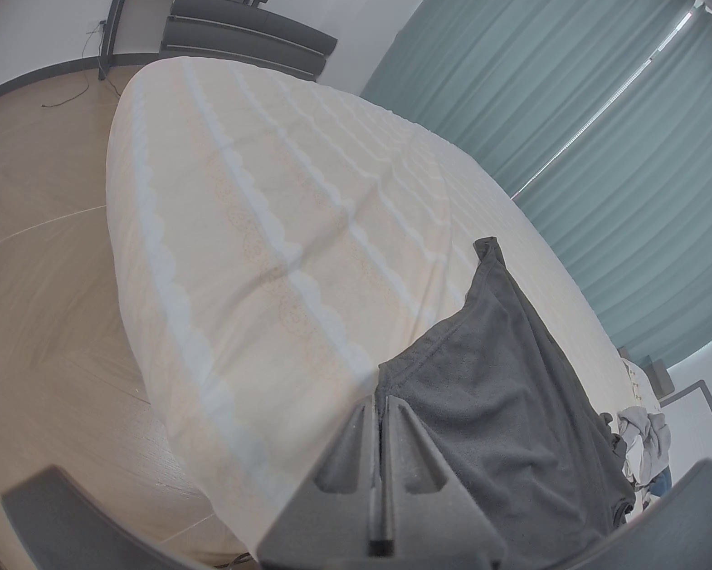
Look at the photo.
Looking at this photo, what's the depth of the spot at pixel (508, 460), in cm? about 12.7 cm
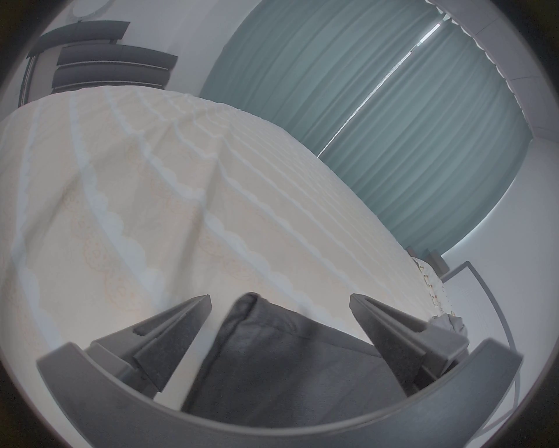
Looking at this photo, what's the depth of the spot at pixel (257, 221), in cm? about 16.6 cm
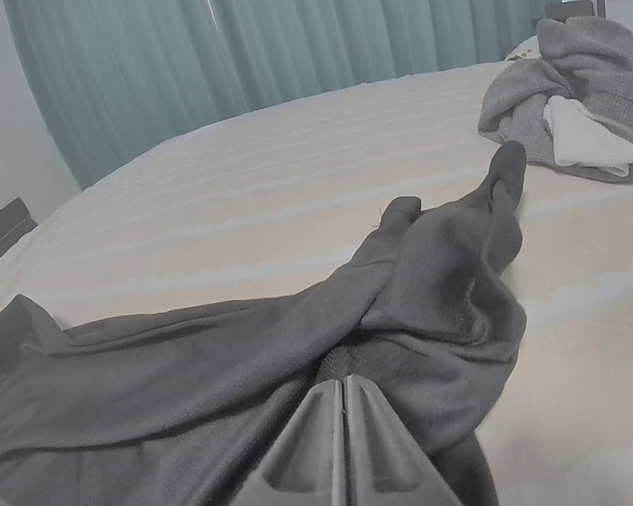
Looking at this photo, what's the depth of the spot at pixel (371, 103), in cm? about 58.7 cm
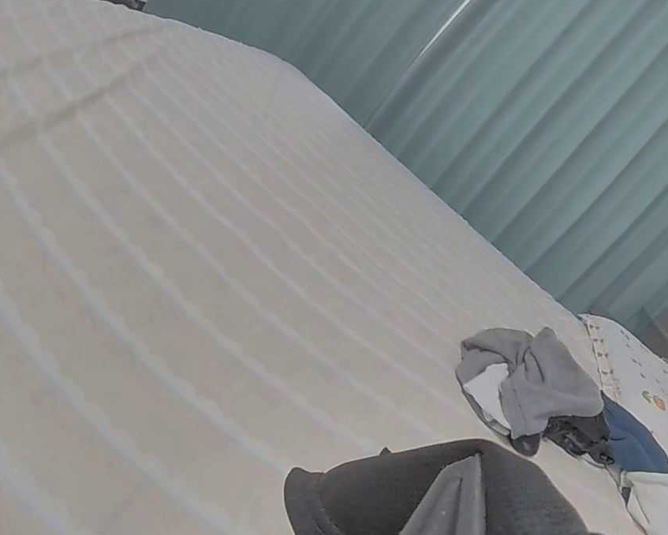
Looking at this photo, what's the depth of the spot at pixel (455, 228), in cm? about 128.2 cm
